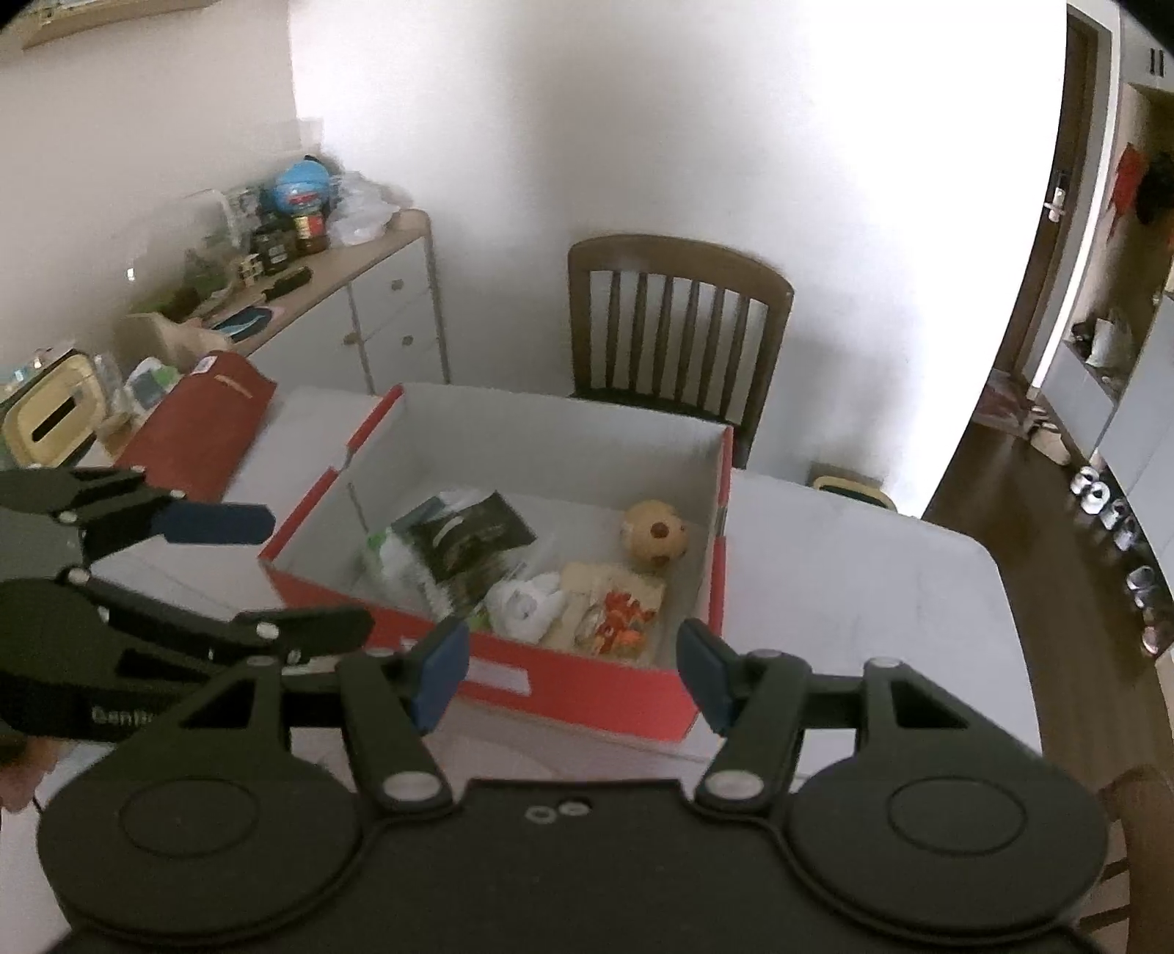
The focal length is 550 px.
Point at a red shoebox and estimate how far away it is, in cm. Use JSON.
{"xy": [569, 465], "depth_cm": 45.8}
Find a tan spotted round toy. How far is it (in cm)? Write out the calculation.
Position in the image: (654, 534)
Endpoints: (626, 552), (678, 515)
Span in the image = sqrt((678 - 626)**2 + (552 - 515)**2) = 64 px
True span ~ 4.6 cm
Depth = focal length * true span / span in the image = 550 * 4.6 / 64 = 39.5 cm
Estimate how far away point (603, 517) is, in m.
0.47
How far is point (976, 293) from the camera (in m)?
0.83
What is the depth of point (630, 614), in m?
0.34
